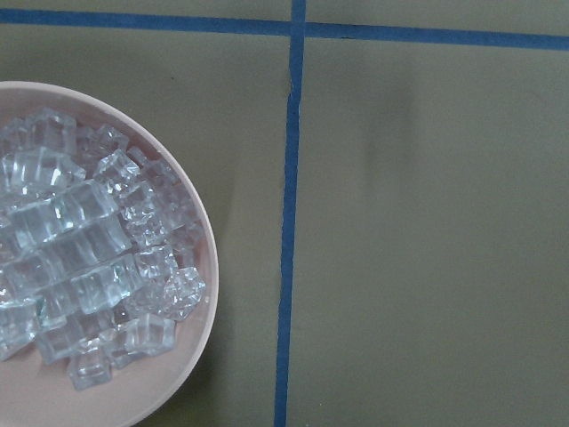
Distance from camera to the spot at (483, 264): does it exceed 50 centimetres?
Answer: No.
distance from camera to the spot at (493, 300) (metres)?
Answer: 0.332 metres.
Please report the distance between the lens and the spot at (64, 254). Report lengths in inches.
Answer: 10.1 inches.
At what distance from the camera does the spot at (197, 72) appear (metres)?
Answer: 0.300 metres.
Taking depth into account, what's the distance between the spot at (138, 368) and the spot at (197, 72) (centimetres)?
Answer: 21.2 centimetres.
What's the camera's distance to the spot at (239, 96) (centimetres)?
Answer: 30.3 centimetres.
